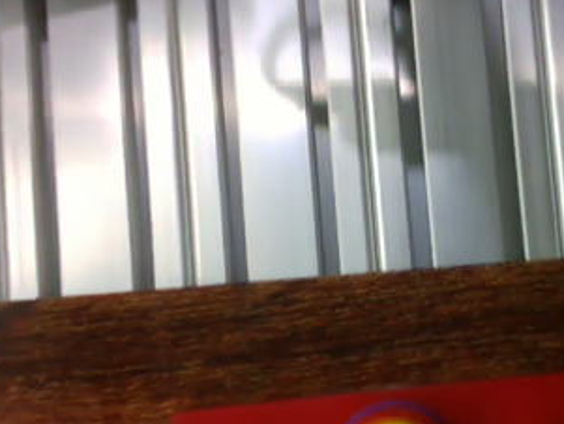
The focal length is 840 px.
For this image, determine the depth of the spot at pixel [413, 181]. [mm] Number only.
355
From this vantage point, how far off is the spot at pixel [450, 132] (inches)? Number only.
14.0
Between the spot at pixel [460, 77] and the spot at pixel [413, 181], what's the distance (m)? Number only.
0.049
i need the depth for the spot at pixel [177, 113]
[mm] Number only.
374
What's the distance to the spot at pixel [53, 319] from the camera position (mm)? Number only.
368
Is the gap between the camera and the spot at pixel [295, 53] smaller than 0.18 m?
no
